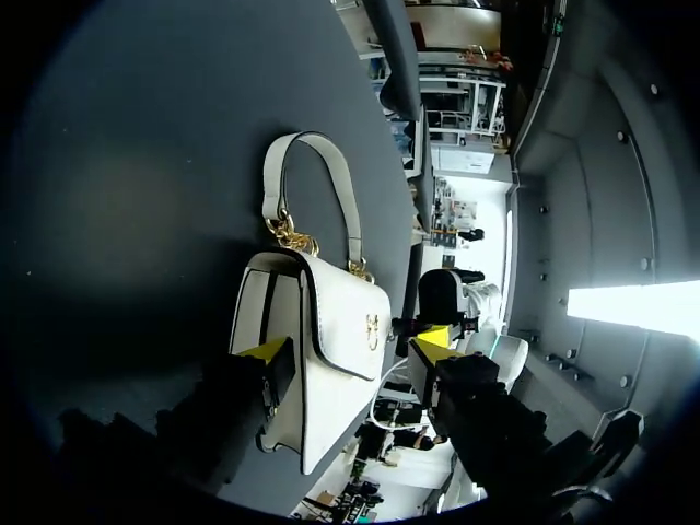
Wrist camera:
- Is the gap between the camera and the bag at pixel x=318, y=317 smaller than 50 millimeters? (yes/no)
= no
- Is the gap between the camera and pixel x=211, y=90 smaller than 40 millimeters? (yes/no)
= no
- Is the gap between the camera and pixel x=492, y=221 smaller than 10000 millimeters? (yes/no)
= yes
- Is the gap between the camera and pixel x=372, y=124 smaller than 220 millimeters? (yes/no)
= no
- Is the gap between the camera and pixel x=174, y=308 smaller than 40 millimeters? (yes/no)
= no
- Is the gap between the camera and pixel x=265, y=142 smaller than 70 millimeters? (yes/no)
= no
